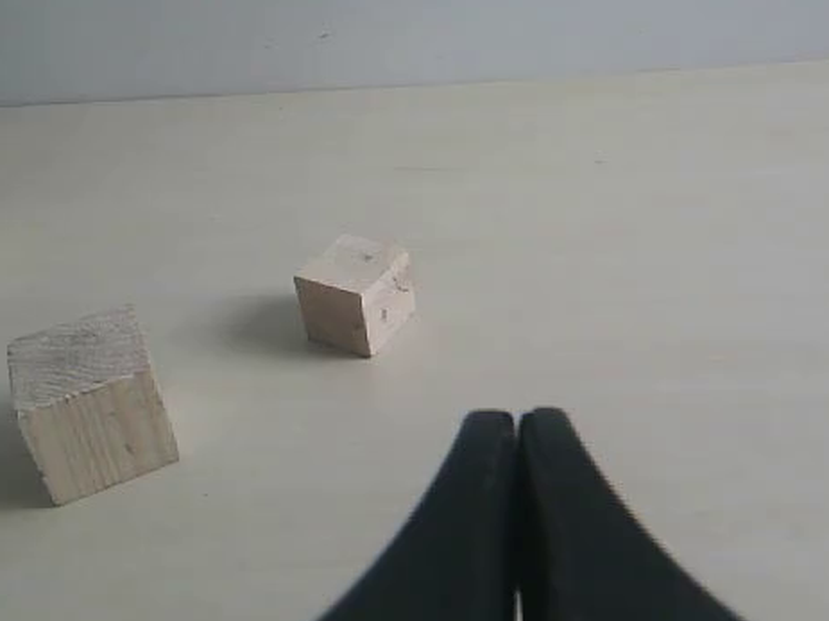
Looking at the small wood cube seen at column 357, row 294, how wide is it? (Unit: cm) approximately 5.6cm
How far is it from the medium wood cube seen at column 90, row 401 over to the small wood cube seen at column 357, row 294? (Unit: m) approximately 0.115m
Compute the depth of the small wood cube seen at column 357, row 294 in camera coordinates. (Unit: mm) approximately 400mm
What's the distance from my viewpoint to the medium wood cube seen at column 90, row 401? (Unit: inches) approximately 13.4in
